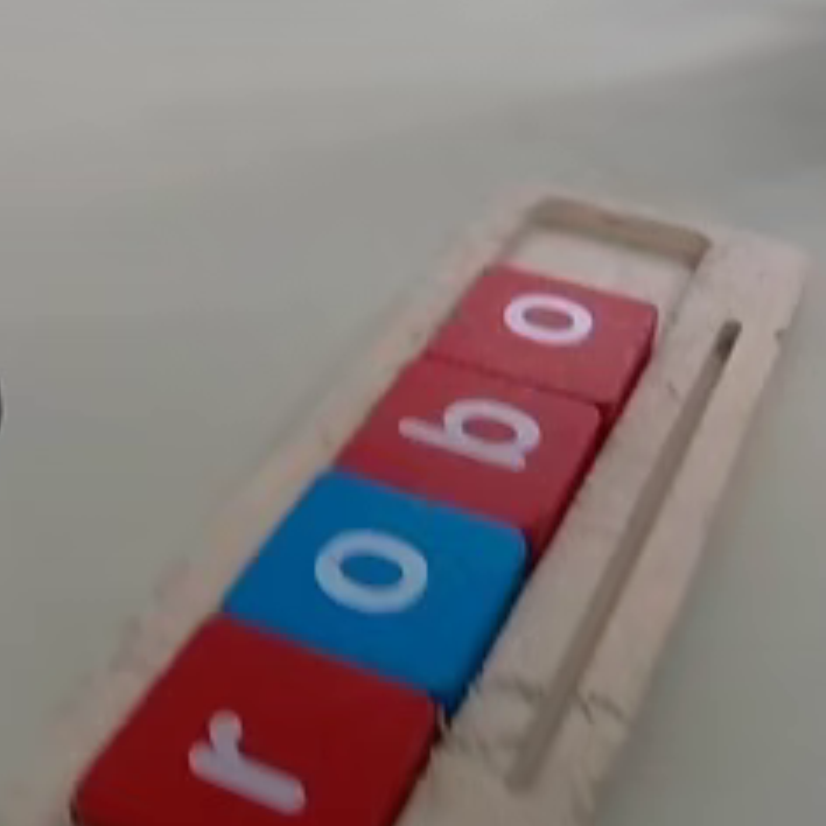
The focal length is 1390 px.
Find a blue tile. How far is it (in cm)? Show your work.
Pixel: (383, 579)
Edge pixels: (277, 532), (499, 627)
Apparent span = √((499 − 277)² + (627 − 532)²) = 241 px
True span ≈ 3.1 cm
Distance from the camera = focal length × true span / apparent span = 1390 × 3.1 / 241 = 17.9 cm
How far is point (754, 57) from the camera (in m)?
0.35
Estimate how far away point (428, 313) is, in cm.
22.5
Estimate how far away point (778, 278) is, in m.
0.25
